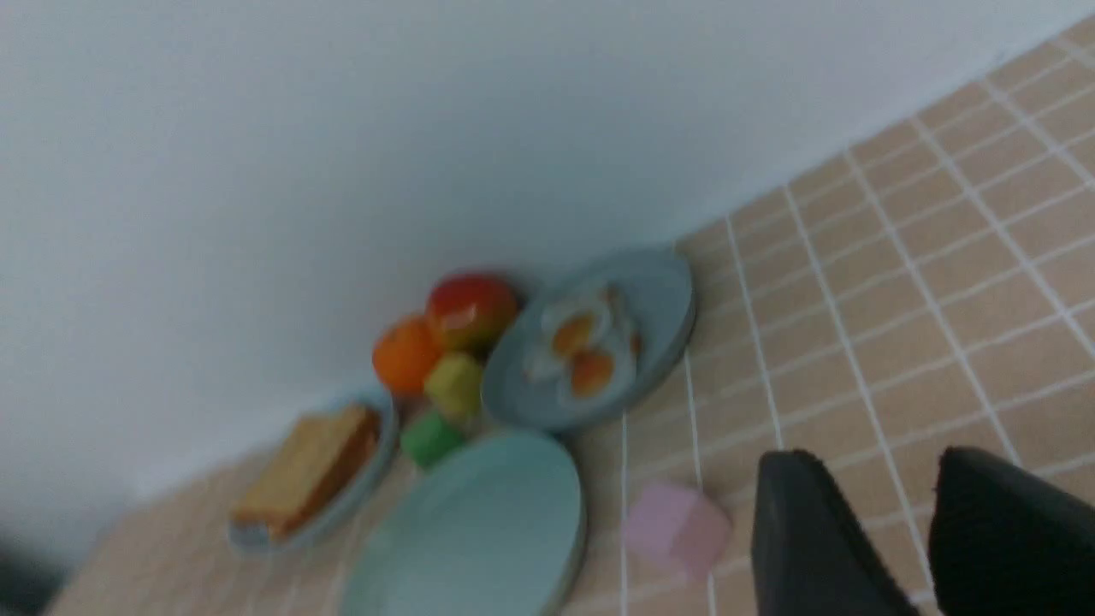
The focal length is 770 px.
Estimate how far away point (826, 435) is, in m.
0.385
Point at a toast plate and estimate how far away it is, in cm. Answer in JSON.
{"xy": [249, 537], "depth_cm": 67.0}
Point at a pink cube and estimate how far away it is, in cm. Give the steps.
Pixel: (674, 527)
Edge pixels: (632, 506), (722, 551)
Size in the image = √((722 - 632)² + (551 - 506)²) = 101 px
Real size ≈ 4.7 cm
Depth = focal length × real size / size in the image = 770 × 4.7 / 101 = 35.8 cm
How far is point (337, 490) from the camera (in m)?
0.638
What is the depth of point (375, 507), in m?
0.607
